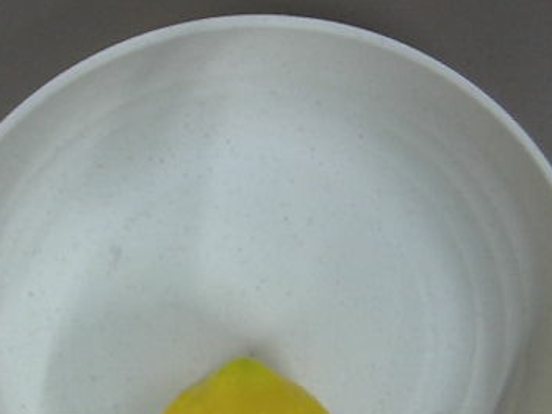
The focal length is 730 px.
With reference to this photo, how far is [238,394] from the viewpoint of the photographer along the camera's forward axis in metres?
0.196

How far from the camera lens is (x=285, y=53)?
0.199 m

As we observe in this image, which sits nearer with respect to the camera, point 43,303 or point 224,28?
point 224,28

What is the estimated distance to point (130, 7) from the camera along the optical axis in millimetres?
209

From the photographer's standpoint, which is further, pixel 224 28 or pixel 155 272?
pixel 155 272

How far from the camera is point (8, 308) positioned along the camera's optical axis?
0.695ft

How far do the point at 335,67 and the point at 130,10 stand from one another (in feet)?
0.201

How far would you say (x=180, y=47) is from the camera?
7.49 inches

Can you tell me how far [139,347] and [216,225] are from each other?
0.045 m

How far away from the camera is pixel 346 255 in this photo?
22.4 centimetres

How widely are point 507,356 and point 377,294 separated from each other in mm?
45

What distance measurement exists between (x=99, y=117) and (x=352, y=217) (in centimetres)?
8.1

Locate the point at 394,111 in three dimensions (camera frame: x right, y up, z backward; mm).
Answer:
(34, 27, -212)

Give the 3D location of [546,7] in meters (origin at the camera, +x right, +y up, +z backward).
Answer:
(0.079, 0.059, -0.222)

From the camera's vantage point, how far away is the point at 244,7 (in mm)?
212

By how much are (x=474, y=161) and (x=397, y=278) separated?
0.138 ft

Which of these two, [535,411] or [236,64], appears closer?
[236,64]

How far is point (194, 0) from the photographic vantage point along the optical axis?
0.691 feet

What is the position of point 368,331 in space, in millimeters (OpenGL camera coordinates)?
(29, -39, -229)

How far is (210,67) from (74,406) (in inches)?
4.42

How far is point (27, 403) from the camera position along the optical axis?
0.715 feet
